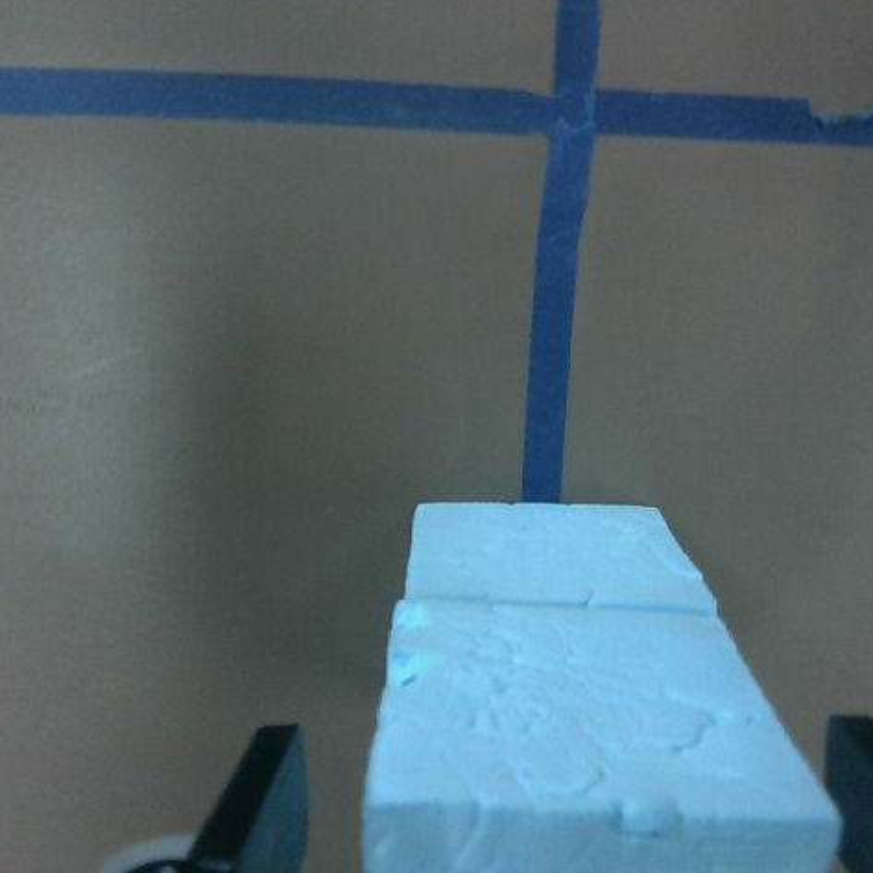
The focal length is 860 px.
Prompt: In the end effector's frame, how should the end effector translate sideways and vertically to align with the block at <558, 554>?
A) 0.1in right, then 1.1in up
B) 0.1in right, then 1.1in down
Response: A

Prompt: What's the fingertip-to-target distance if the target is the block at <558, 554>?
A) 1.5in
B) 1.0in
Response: A

